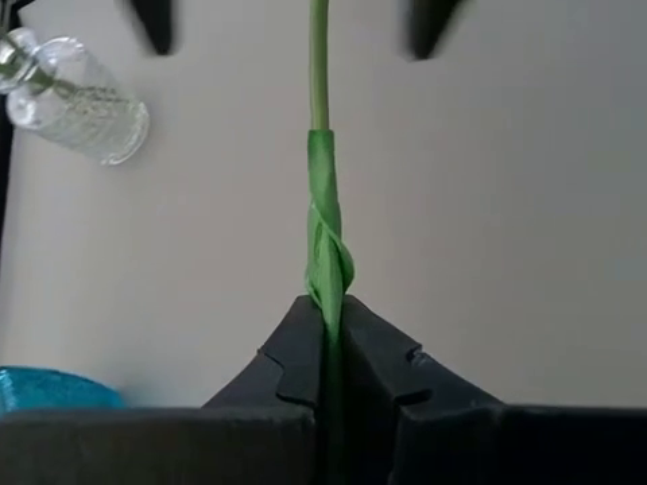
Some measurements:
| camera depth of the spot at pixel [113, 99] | 0.308 meters. |
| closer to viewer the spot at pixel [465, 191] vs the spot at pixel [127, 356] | The spot at pixel [465, 191]. |
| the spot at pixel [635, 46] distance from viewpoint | 0.237 meters. |
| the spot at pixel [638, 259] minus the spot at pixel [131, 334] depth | -0.082 meters. |
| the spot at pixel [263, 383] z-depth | 0.063 meters. |
